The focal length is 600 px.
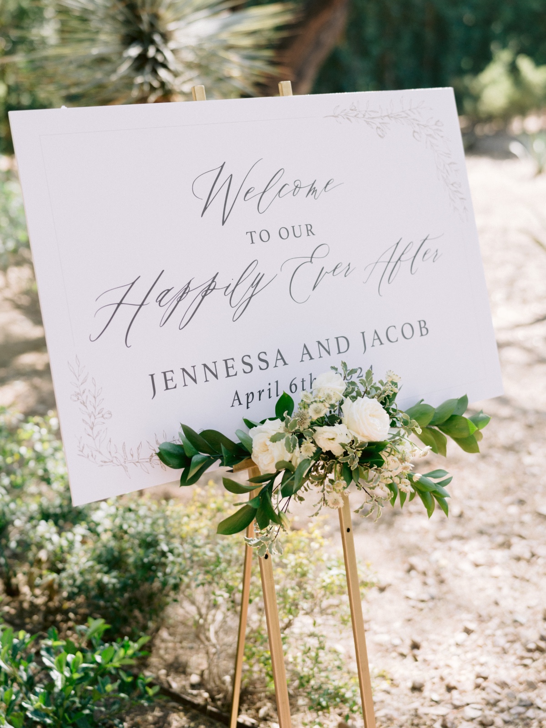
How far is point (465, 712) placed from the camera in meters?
1.79

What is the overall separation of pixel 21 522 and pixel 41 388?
2298mm

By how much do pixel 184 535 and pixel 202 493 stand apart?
1.03 m

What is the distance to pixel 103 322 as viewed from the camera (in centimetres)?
122

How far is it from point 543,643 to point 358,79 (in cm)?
1123

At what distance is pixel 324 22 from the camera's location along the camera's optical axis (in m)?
4.45

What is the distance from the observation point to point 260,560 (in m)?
1.35

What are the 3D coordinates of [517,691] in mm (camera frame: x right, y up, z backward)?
(748, -1002, -1851)

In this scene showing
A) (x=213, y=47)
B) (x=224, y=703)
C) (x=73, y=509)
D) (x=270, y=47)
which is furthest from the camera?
(x=270, y=47)

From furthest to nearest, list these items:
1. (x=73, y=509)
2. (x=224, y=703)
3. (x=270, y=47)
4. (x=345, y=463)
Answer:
(x=270, y=47), (x=73, y=509), (x=224, y=703), (x=345, y=463)

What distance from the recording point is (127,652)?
1592 mm

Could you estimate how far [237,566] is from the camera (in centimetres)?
197

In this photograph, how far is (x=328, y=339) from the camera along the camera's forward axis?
1457 millimetres

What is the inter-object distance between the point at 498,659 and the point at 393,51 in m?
12.3

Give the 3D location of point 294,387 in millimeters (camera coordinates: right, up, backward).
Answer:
(50, -55, -1430)

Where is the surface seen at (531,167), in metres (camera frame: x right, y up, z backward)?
(3.83, 2.90, -8.95)

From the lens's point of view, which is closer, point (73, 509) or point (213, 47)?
point (73, 509)

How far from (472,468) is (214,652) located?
1.78m

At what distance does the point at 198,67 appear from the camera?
339 cm

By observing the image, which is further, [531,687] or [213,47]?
[213,47]

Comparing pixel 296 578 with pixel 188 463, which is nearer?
pixel 188 463

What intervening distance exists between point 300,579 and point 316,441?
2.72ft

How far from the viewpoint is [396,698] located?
6.16 feet
